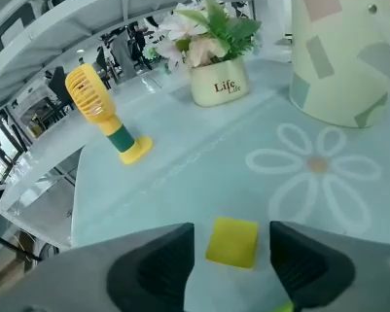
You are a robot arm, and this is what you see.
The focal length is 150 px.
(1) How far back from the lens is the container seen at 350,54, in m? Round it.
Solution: 0.08 m.
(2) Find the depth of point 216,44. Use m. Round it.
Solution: 0.19 m.
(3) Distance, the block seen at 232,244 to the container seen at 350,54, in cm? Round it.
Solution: 22 cm.
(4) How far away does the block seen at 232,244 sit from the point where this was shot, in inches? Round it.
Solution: 3 in.
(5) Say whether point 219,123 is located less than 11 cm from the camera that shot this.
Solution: No.
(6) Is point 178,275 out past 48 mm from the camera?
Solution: Yes.
